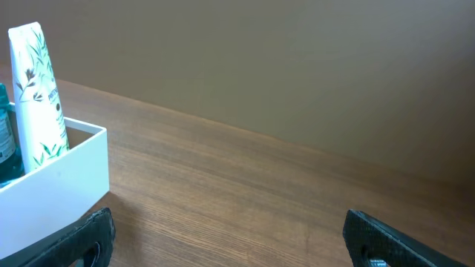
Distance from the end of the fingers to the white tube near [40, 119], please. Answer: My estimate: 26.3 centimeters.
Is the box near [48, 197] left or right of the robot hand? Answer: The box? left.
Distance of the box from the lens? Answer: Its depth is about 23.7 centimeters.
